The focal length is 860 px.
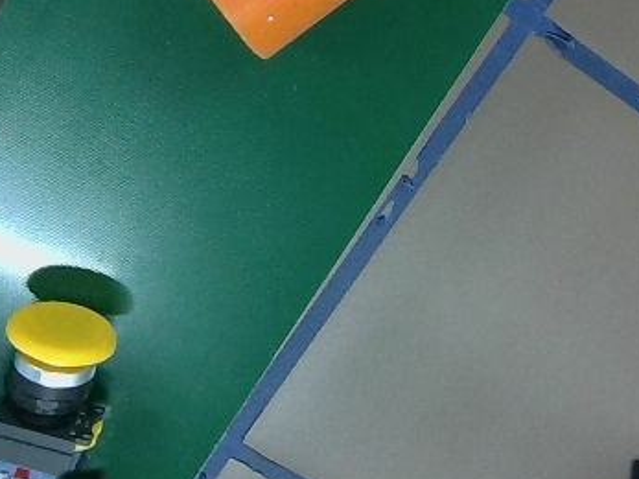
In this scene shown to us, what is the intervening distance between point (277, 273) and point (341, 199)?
3.7 cm

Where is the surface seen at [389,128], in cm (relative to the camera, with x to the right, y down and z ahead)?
(2.5, -4.0, 30.7)

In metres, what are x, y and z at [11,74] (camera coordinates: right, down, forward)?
(-0.108, -0.058, 0.294)

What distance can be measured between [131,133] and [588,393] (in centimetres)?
26.1

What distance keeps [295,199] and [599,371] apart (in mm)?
200

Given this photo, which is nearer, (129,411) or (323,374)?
(129,411)

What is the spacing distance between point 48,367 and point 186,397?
5.4cm

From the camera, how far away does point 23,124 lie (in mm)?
300

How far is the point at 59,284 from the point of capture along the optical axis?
31.9 cm

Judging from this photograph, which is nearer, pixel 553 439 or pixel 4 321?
pixel 4 321

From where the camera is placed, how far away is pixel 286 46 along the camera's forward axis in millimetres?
297

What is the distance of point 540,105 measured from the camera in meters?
0.383

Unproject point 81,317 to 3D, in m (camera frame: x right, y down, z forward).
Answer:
(-0.088, 0.029, 0.319)

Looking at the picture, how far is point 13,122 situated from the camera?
300 mm

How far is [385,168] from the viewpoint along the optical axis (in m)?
0.312

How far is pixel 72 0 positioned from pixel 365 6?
0.101 metres

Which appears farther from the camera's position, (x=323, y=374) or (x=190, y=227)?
(x=323, y=374)

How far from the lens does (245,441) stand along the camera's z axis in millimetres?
422

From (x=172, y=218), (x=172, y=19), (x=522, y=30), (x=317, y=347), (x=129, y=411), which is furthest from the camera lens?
(x=317, y=347)

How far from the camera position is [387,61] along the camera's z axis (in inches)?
11.82

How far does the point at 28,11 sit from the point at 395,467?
276mm

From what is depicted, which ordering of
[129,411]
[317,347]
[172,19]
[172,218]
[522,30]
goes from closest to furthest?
1. [172,19]
2. [172,218]
3. [129,411]
4. [522,30]
5. [317,347]

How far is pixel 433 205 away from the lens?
393 mm
